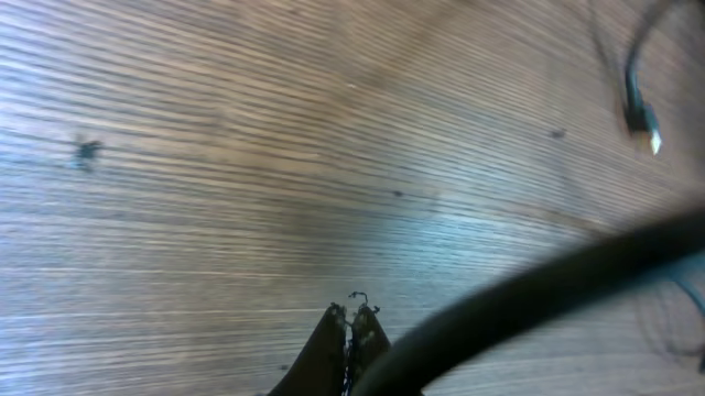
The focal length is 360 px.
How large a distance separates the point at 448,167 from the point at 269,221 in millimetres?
91

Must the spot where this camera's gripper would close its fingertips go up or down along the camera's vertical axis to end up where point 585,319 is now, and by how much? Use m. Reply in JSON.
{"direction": "down", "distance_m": 0.051}

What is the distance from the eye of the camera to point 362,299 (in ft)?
0.54

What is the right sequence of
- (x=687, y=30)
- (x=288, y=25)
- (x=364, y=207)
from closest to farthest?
(x=288, y=25) → (x=364, y=207) → (x=687, y=30)

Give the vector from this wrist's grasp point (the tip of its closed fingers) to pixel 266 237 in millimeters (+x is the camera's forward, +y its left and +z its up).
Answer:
(45, 33, 19)

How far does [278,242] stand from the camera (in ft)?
0.47

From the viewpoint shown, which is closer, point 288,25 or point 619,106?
point 288,25

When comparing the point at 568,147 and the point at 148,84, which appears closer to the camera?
the point at 148,84

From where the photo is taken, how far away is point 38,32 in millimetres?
103

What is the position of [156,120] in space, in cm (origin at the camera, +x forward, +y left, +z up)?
(11.9, 6.6, 2.6)

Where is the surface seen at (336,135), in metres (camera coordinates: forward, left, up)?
(0.148, 0.007, 0.026)

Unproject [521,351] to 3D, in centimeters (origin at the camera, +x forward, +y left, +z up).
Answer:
(22.0, -10.4, -9.5)

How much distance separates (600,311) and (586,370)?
1.72 inches

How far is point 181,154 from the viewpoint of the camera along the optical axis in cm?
12.3

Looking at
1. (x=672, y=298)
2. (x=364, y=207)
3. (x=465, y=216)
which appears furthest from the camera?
(x=672, y=298)

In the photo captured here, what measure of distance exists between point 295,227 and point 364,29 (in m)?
0.09

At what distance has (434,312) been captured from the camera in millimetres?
183

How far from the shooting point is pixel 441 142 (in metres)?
0.17

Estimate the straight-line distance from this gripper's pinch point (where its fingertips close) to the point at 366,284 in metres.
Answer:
0.07

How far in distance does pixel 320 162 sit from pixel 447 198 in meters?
0.07

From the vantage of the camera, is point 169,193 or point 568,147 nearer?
point 169,193

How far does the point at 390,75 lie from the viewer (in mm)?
156

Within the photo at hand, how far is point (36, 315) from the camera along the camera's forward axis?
0.11 m

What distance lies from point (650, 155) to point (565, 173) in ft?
0.33

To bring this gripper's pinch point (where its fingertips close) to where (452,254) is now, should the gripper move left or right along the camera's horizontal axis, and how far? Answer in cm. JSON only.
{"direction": "right", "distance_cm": 5.2}

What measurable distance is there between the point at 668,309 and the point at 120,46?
0.42 meters

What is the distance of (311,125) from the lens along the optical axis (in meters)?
0.14
